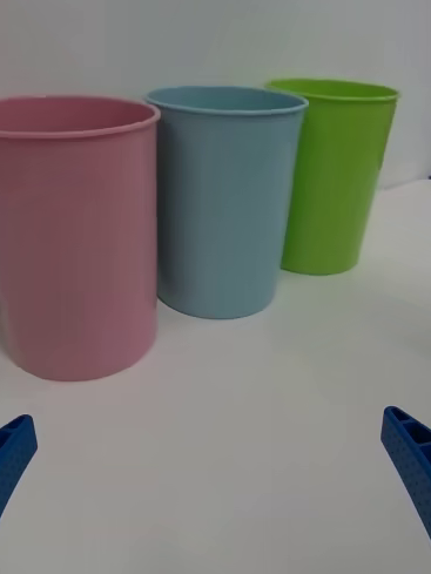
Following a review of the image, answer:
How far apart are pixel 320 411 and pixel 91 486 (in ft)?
0.642

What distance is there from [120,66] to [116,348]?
28.8 cm

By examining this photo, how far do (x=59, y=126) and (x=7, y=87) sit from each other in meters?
0.054

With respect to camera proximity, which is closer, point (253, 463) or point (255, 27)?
point (253, 463)

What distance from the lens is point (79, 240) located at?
0.357m

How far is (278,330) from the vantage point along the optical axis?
502mm

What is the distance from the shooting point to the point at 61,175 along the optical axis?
326 mm

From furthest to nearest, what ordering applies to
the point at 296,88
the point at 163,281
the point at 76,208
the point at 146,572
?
the point at 296,88, the point at 163,281, the point at 76,208, the point at 146,572

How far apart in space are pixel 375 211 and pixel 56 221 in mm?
614

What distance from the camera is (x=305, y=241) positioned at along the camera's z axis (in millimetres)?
588

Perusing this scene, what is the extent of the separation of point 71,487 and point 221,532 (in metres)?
0.112

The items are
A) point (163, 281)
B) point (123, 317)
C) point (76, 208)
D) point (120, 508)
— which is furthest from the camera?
point (163, 281)

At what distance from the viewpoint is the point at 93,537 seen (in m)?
0.293

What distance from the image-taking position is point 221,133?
413mm

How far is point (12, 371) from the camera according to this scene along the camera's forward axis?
43.0cm

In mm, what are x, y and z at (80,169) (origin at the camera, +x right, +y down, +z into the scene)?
(-96, -84, 328)

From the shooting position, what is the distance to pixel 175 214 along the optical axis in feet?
1.534

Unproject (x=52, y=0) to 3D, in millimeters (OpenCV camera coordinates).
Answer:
(-145, -255, 411)

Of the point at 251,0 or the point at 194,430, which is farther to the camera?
the point at 251,0

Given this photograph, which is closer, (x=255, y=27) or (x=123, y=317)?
(x=123, y=317)

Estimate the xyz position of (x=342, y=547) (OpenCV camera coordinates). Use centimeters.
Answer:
(8.2, 16.8, 29.2)

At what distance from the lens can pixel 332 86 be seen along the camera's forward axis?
0.611m

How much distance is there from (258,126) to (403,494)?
0.320m
